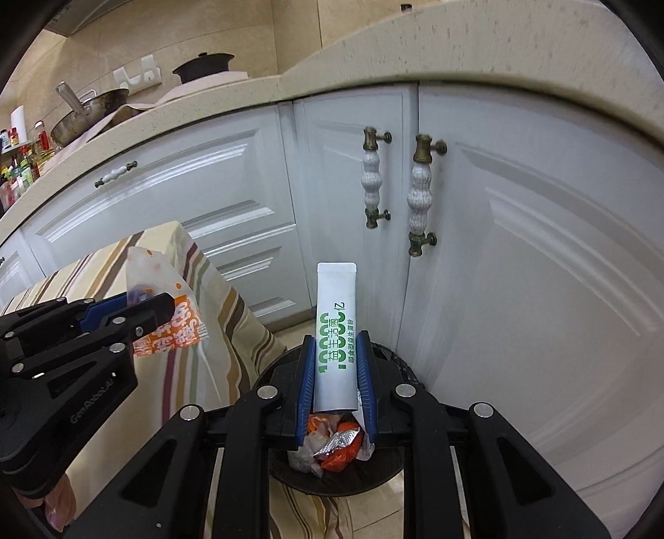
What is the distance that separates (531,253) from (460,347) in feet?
0.47

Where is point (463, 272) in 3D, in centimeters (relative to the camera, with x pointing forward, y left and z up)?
(21.7, -12.2, -0.1)

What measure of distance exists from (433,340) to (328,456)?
0.772ft

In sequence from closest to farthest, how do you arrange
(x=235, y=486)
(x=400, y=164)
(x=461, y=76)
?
(x=235, y=486) → (x=461, y=76) → (x=400, y=164)

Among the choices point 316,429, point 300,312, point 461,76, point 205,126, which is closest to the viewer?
point 461,76

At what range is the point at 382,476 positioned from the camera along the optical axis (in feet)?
0.84

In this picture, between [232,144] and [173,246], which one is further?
[232,144]

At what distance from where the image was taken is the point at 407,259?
30.1cm

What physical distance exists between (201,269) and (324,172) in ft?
0.93

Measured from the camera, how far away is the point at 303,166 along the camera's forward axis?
560 mm

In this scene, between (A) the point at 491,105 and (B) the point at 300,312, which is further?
(B) the point at 300,312

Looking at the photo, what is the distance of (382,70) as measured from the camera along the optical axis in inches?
6.84

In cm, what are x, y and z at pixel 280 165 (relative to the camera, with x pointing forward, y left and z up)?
(56.5, 12.0, 24.6)

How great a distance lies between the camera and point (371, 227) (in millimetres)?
299

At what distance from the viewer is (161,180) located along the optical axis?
45.4 centimetres

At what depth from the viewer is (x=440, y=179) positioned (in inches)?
8.15

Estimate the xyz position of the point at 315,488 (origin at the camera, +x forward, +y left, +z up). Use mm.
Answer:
(252, 23, -294)

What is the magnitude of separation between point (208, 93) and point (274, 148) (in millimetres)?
207

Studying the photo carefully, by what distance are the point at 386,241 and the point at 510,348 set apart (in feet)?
0.66

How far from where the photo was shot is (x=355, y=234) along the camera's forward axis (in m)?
0.42

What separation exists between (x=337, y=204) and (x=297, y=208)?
0.22 metres

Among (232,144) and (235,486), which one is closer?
(235,486)

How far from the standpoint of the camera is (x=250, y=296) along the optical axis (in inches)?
28.66
